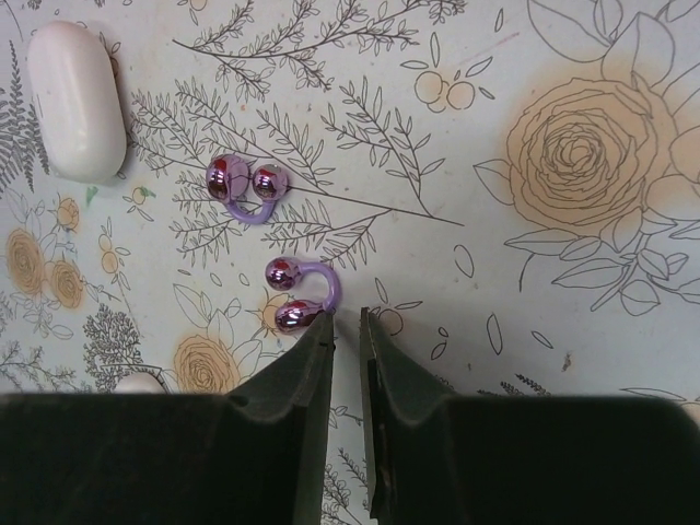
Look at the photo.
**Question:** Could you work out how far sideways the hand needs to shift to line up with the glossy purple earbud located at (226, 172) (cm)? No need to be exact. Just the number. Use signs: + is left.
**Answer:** 4

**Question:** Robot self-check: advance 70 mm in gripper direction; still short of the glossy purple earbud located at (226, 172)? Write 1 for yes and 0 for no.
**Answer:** 0

